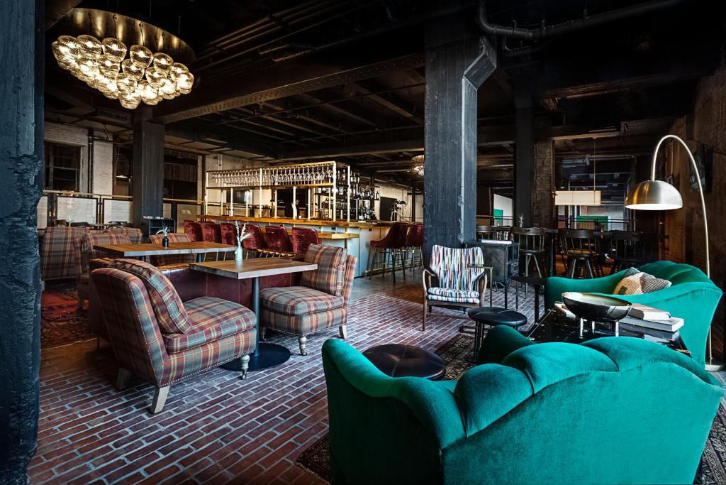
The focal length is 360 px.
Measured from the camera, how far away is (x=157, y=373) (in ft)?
7.77

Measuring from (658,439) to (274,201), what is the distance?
10391 millimetres

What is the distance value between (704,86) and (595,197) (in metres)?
5.45

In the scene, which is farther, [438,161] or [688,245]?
[688,245]

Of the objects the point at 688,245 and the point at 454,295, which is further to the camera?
the point at 688,245

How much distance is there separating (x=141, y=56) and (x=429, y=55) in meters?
3.89

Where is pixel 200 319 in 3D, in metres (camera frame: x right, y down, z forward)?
(-1.24, 0.59, 2.76)

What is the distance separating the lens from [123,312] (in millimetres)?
2412

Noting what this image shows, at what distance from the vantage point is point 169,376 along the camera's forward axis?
2.43 metres

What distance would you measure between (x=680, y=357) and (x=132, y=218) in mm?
10971

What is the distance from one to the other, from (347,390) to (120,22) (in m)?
5.52

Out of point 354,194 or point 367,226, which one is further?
point 354,194

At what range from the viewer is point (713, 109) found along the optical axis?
5.80m

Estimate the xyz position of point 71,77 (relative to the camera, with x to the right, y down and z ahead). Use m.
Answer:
(-6.06, -3.44, 7.48)

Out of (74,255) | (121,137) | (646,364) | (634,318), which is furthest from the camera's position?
(121,137)

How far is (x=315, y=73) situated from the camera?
621 cm

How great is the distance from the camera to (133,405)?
249 cm

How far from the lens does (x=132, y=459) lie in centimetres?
194

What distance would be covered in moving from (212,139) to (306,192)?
478 centimetres

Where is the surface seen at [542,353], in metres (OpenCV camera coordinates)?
(0.48, 0.29, 0.95)

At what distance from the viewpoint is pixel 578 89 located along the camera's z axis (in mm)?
7332

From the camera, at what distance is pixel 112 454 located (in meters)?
1.98

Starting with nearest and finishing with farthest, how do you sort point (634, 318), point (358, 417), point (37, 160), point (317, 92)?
1. point (358, 417)
2. point (37, 160)
3. point (634, 318)
4. point (317, 92)
